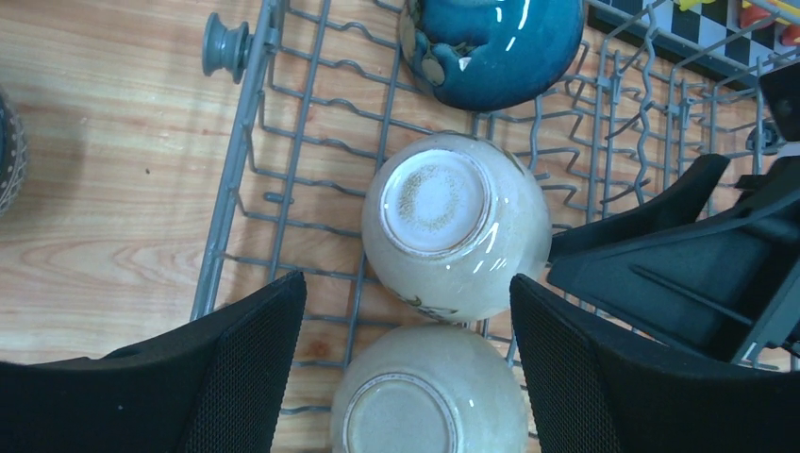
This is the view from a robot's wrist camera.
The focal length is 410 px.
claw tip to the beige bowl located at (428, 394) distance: 8 centimeters
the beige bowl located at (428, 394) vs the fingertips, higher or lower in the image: lower
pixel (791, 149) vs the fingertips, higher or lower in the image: higher
